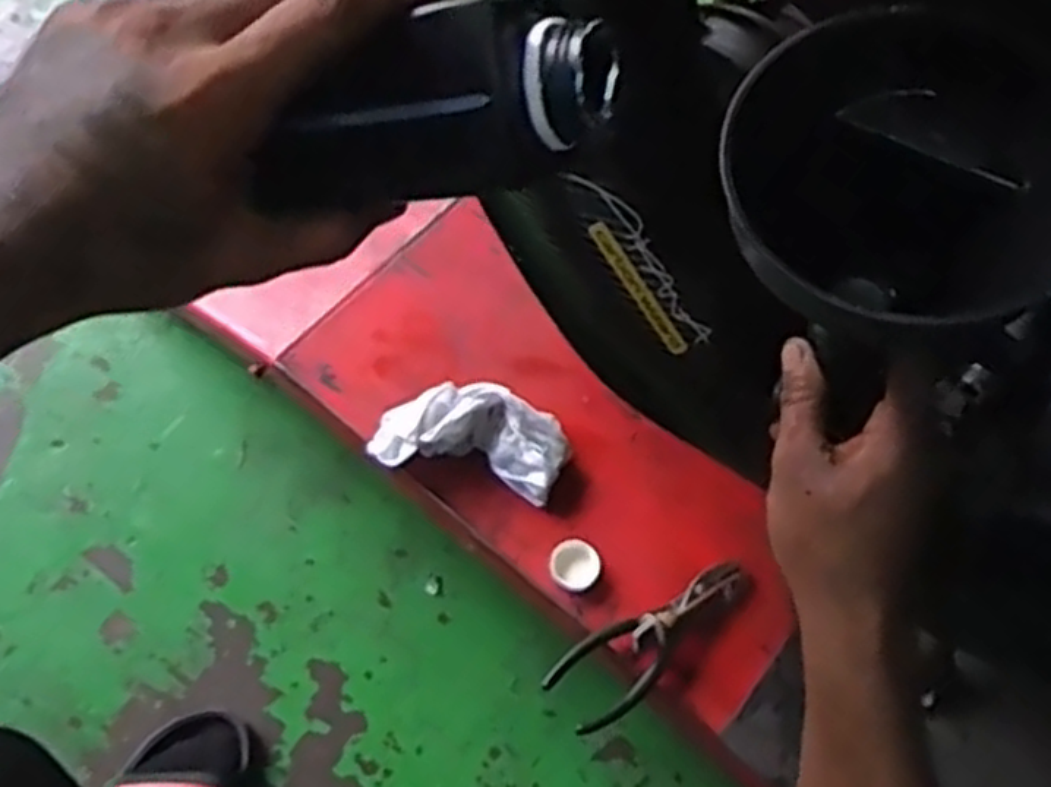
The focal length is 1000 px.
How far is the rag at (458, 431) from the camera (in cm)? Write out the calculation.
Edges: (383, 413), (566, 462)
Real size parallel to the image plane ≈ 16.2 cm
Size in the image = sqrt((566 - 383)^2 + (462 - 413)^2) = 189 px
Depth = focal length * real size / size in the image = 1000 * 16.2 / 189 = 85.7 cm
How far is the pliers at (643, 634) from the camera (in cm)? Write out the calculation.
Edges: (546, 690), (715, 565)
Real size parallel to the image plane ≈ 16.8 cm
Size in the image = sqrt((715 - 546)^2 + (690 - 565)^2) = 210 px
Depth = focal length * real size / size in the image = 1000 * 16.8 / 210 = 80.0 cm
